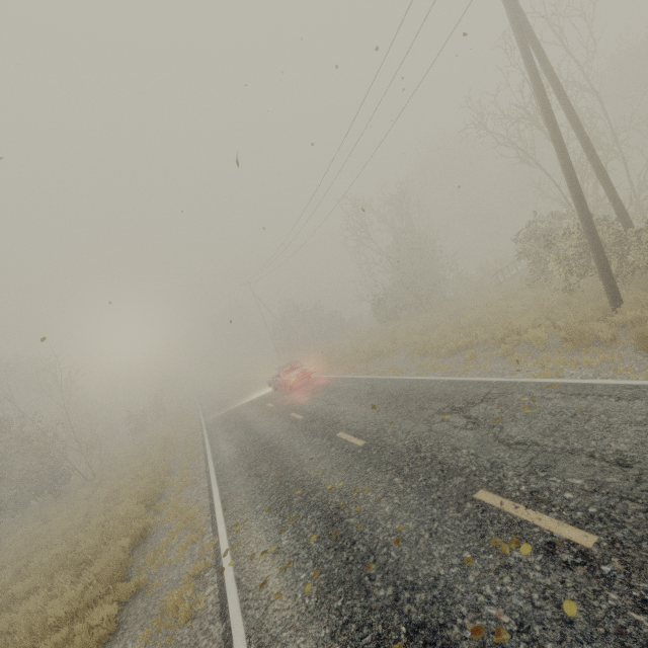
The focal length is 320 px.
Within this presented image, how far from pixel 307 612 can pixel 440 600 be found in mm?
1782

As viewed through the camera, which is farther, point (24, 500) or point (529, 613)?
point (24, 500)

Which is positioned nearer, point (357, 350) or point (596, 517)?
point (596, 517)

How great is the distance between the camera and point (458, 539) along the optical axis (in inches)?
161

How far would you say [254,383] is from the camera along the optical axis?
31.8 m

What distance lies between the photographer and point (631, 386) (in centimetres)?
560

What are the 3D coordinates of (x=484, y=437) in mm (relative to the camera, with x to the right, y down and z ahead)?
(2929, 2079, 5914)

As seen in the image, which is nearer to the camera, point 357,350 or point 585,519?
point 585,519

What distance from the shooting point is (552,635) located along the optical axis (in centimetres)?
276

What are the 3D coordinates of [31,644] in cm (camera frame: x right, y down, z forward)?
(-566, 621, 628)

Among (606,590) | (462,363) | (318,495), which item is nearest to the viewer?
(606,590)

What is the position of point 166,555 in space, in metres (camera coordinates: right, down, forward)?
(-3.67, 5.40, 7.56)

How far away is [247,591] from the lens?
5.06 meters

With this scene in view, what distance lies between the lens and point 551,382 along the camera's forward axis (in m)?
6.93

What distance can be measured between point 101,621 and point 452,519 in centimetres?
656

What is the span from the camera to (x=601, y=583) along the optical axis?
2.95m

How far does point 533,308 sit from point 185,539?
14.3 meters

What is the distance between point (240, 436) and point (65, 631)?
331 inches

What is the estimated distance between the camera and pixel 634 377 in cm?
596

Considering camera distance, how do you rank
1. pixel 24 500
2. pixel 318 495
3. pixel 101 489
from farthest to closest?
pixel 24 500 → pixel 101 489 → pixel 318 495

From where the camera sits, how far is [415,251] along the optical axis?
26.4 metres
